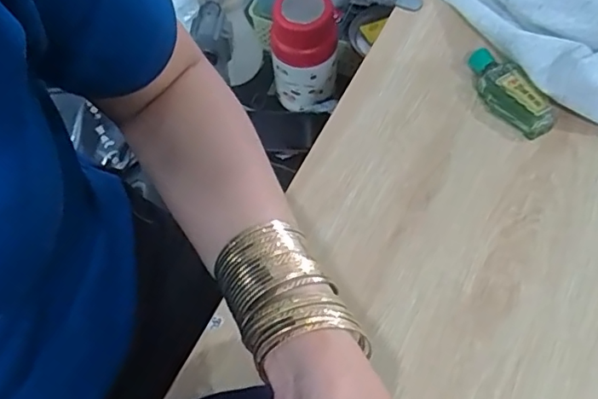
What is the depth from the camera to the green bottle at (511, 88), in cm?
44.2
